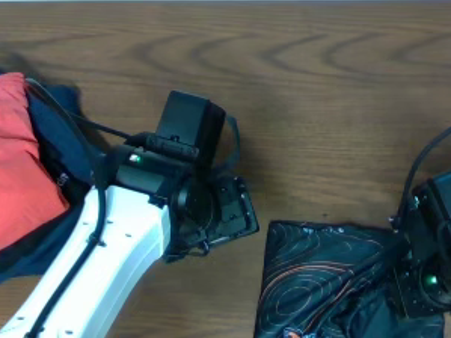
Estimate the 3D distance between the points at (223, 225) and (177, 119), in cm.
14.7
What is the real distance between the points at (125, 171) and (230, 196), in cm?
19.2
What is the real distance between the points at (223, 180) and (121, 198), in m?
0.214
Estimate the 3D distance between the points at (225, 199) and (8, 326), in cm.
32.4
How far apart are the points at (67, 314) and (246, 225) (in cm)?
29.5
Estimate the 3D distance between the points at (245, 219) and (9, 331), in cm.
32.4
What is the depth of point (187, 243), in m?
0.742
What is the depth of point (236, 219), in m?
0.735
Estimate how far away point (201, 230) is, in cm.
69.7
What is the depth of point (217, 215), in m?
0.720
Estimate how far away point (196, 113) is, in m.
0.626
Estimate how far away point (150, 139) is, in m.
0.628
